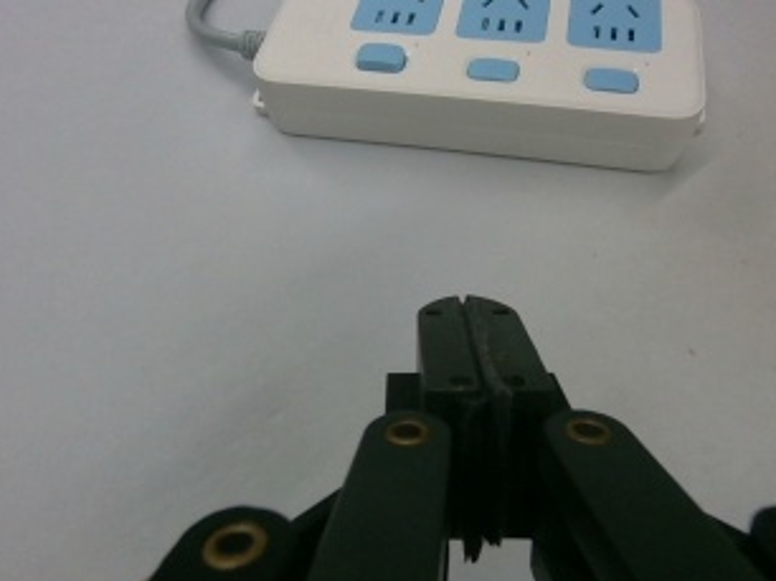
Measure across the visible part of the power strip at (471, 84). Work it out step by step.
Actual span ~ 16.3 cm
Endpoints: (259, 84), (703, 84)
Apparent span = 703 - 259 = 444 px
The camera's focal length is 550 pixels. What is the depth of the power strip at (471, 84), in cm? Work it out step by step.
Distance from the camera = focal length * actual span / apparent span = 550 * 16.3 / 444 = 20.2 cm
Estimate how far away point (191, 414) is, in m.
0.176
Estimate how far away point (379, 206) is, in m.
0.212
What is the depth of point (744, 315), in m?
0.185
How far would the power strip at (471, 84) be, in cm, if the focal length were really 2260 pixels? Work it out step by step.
Distance from the camera = focal length * actual span / apparent span = 2260 * 16.3 / 444 = 83.0 cm
